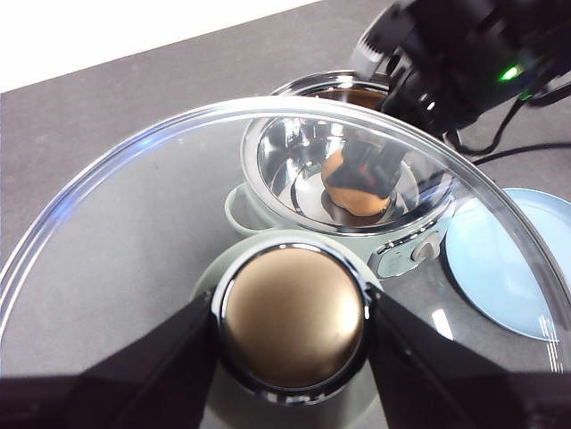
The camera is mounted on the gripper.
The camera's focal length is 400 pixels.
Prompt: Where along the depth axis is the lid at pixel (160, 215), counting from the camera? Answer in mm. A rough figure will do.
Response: about 574 mm

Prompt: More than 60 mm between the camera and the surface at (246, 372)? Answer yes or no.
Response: yes

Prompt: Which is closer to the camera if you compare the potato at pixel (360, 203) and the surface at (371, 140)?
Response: the surface at (371, 140)

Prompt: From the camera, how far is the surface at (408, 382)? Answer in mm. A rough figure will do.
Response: about 90 mm

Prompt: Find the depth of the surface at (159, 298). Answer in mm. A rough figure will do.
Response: about 505 mm

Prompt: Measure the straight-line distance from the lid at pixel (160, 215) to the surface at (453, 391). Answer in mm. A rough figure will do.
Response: about 548 mm

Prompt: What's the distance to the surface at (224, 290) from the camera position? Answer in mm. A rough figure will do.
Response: about 111 mm

